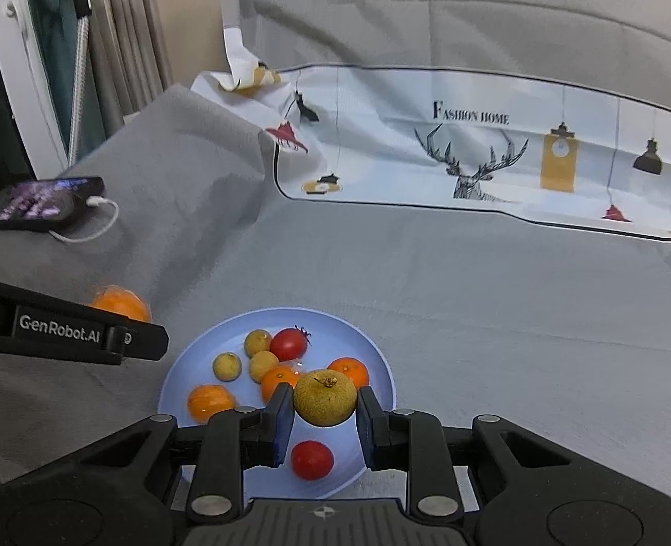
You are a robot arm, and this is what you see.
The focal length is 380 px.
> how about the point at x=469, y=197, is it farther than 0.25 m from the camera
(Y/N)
Y
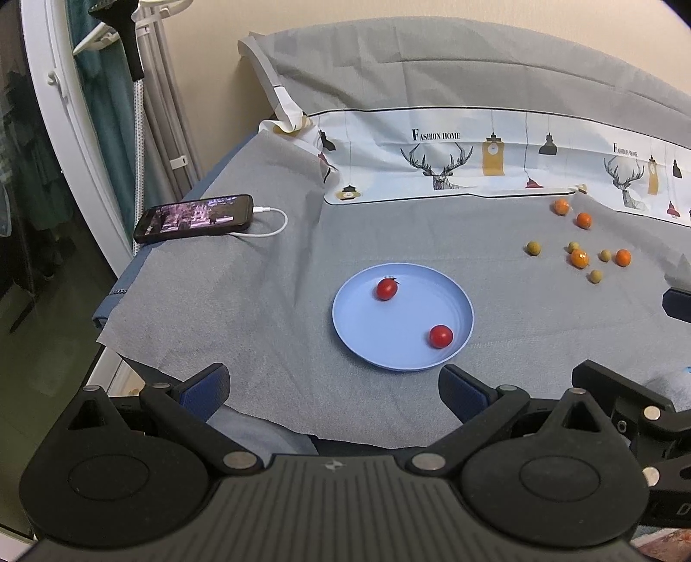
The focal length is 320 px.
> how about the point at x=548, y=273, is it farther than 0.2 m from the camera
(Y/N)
Y
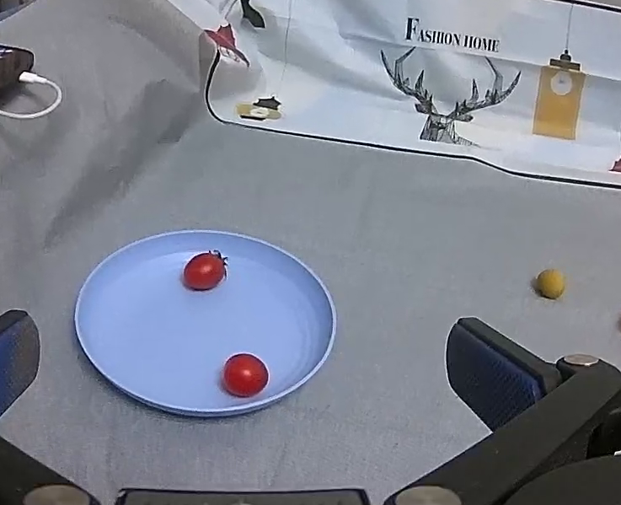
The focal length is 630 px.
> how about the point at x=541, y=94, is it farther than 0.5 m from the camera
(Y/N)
Y
